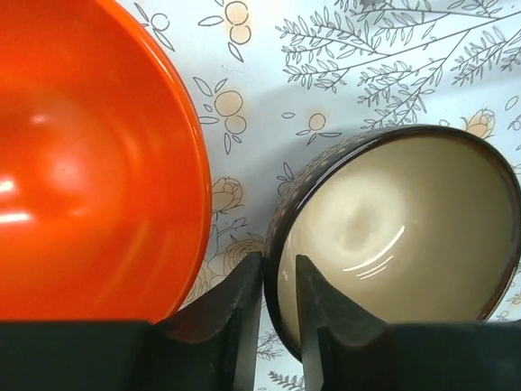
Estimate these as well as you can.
> Looking at the image, how far left or right of the fingertips is the red-orange bowl seen at (x=91, y=162)? (in mm)
Maybe 84 millimetres left.
> Would the red-orange bowl seen at (x=91, y=162) remain out ahead of the end effector after it moves 60 millimetres forward? (yes/no)
no
